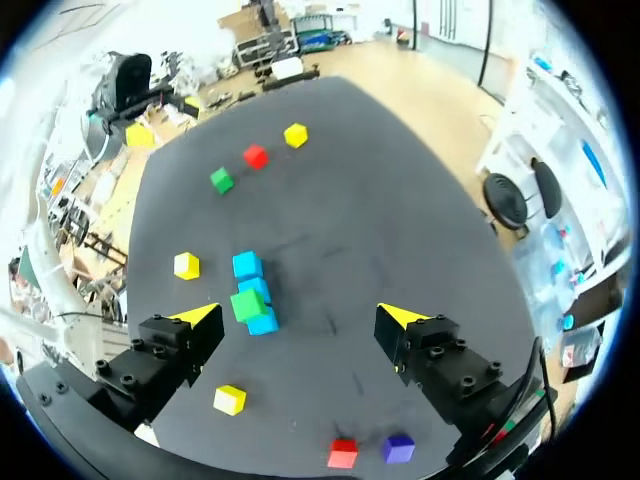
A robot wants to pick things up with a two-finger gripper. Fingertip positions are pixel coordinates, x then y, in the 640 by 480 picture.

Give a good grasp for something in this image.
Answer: [[189, 290], [192, 248]]

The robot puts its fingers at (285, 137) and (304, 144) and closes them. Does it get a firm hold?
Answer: Yes

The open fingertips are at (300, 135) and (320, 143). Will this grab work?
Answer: No

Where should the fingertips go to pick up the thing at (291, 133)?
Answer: [[286, 146], [307, 131]]

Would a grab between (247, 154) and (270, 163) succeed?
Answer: Yes

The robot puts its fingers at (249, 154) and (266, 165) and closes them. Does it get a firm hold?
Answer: Yes

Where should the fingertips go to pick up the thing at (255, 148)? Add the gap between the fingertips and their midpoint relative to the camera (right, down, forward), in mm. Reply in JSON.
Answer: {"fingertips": [[245, 169], [269, 152]], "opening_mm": 59, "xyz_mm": [-90, -137, 383]}

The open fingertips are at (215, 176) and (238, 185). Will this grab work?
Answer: Yes

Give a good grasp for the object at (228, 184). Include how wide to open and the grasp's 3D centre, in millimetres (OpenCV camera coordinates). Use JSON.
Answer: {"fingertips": [[213, 191], [235, 175]], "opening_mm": 52, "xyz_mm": [-152, -92, 372]}

